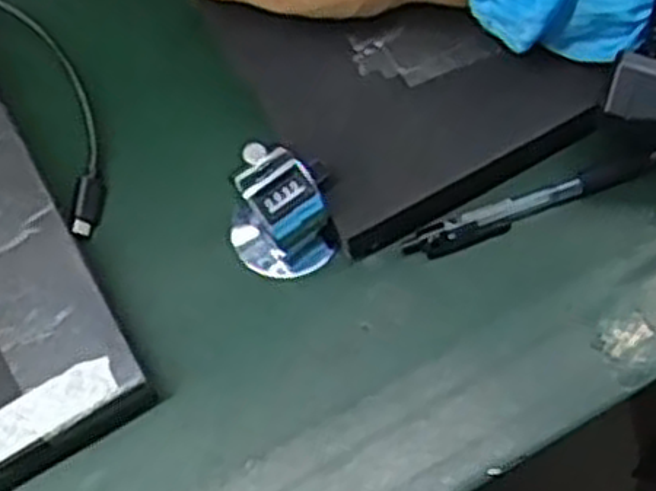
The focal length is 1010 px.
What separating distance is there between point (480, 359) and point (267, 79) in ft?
0.551

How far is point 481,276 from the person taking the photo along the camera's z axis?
47.1 centimetres

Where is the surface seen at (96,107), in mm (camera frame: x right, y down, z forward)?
(-113, -68, 522)

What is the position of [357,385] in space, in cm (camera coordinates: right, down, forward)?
(1.4, 6.4, 45.9)

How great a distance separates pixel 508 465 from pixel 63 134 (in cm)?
26.4

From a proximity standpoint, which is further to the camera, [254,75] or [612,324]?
[254,75]

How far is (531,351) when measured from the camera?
17.97 inches

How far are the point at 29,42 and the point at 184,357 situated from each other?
0.586ft

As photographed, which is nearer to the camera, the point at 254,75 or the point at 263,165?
the point at 263,165

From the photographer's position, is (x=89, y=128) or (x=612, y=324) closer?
(x=612, y=324)

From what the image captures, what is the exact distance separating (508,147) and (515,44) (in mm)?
47

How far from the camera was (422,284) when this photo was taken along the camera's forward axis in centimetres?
47.6

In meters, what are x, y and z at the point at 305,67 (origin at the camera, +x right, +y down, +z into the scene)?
(-0.010, -0.084, 0.492)

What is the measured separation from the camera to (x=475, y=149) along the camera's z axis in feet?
1.561

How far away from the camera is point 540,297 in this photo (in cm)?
46.5

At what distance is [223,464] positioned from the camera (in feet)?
1.487

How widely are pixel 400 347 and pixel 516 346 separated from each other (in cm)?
5.4

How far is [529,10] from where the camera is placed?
0.439 meters

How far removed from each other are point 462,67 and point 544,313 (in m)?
0.124

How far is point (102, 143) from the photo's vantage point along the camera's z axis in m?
0.518

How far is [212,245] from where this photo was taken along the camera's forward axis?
0.494m
